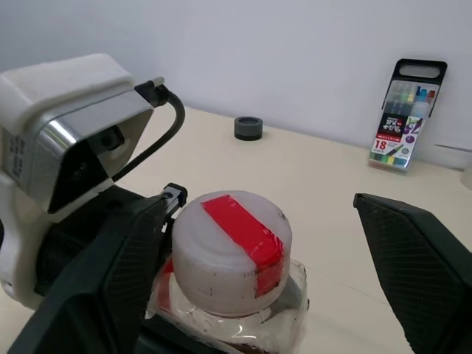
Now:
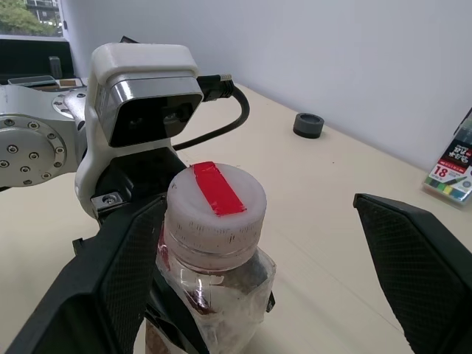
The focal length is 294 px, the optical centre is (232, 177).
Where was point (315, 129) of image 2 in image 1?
[256, 130]
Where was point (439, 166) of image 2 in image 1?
[377, 140]
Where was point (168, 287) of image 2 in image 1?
moved
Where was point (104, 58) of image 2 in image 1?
moved
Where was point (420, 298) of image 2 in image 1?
on the gripper
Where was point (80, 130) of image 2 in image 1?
out of view
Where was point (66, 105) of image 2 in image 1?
out of view
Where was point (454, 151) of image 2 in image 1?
[387, 123]
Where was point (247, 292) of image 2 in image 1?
moved
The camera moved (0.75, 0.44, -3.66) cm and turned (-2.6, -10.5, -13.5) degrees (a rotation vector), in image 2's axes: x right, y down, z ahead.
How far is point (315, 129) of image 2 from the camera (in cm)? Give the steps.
Same point in image 1: (256, 130)
Lens distortion: small
With the camera's turn undone = (256, 130) rotated by (2.6, 10.5, 13.5) degrees = (324, 128)
Disparity in x = 324 - 315 = 9 px, too small to triangulate
Estimated depth ≈ 67.3 cm
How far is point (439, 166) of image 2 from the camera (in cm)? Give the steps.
Same point in image 1: (377, 140)
Lens distortion: small
With the camera's turn undone = (377, 140) rotated by (2.6, 10.5, 13.5) degrees = (459, 167)
Disparity in x = 459 - 439 = 20 px
Pixels from centre = 459 - 232 = 227 px
Depth = (focal length * move right - pixels from centre * move ahead) / disparity = (294 * 0.75 - 227 * (-3.66)) / 20 = (220.5 - (-830.82)) / 20 = 1051.32 / 20 = 52.6 cm
